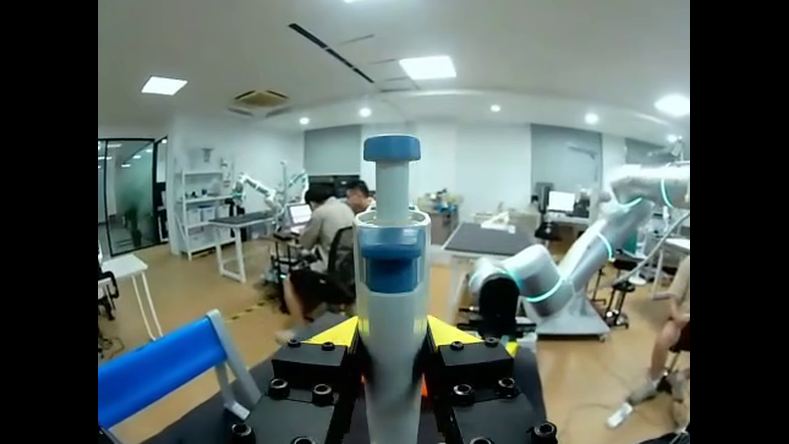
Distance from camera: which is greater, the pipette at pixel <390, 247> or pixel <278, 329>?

Pixel <278, 329> sits farther back.

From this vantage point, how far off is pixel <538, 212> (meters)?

4.45 m.

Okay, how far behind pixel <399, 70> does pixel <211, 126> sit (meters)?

0.78 m, approximately.

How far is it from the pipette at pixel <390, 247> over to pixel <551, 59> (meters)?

~3.09 m

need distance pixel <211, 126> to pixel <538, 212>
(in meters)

6.37 m or so.

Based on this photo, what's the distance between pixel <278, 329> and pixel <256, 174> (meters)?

Approximately 3.98 m.

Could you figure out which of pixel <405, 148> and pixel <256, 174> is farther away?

Probably pixel <256, 174>.

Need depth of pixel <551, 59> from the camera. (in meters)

Depth: 2.00 m.

